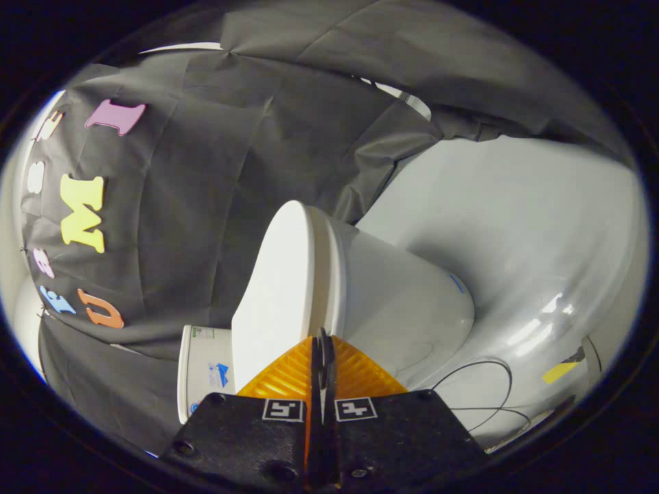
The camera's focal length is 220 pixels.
Operator: distance camera the spot at (191,116)
Use inches. Reply in plain English.
Robot: 22.8 inches.
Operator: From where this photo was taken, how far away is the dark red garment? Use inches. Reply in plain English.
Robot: This photo doesn't show any dark red garment.
Operator: What's the distance to the spot at (217,308) from the camera position? Use inches. Reply in plain English.
Robot: Close to 41.5 inches.
Operator: Where in the image can you see a boxy white tank?
Robot: (204,370)
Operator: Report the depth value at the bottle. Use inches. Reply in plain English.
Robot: I can't spot any bottle.
